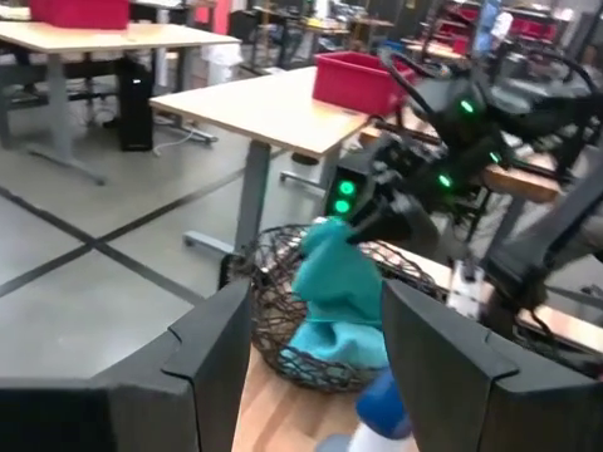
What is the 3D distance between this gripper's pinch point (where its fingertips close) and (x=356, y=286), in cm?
45.8

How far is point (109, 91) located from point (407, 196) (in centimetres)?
385.8

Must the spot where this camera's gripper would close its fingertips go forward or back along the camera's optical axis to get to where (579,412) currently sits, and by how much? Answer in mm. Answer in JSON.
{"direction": "back", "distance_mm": 63}

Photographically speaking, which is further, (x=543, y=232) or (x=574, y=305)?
(x=574, y=305)

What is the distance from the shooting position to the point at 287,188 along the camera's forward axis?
3245 mm

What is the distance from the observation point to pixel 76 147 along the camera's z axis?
3.229 meters

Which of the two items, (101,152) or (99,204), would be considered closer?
(99,204)

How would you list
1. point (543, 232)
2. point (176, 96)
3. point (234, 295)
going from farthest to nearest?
point (176, 96) → point (543, 232) → point (234, 295)

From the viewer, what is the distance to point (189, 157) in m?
3.464

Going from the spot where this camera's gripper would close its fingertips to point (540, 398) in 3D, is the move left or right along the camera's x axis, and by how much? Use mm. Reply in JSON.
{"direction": "right", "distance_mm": 26}

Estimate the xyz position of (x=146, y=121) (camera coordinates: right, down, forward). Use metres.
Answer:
(-1.309, -0.884, 3.374)

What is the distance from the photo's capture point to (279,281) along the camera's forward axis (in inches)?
27.32

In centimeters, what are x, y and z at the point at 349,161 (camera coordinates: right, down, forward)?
(28.2, -38.0, 241.4)

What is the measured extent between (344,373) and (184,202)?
8.024 ft

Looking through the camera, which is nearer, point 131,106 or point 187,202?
point 187,202

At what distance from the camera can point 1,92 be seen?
114.23 inches

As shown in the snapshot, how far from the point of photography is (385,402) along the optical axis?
0.238 meters

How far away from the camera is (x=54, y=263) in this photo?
200.0cm

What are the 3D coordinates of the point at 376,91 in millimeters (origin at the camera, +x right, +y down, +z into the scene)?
(355, -645, 1962)

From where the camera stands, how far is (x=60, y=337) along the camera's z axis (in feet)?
5.288

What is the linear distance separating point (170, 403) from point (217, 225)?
2.619m

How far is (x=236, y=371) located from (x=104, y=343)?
1797 mm

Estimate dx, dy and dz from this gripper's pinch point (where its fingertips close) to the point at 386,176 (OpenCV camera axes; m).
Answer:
(0.102, -0.083, 0.414)

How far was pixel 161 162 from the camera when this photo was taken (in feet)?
10.794

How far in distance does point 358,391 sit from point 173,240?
78.65 inches

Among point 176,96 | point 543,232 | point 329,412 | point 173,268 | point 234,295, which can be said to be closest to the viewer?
point 234,295

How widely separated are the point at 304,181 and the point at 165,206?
1.191m
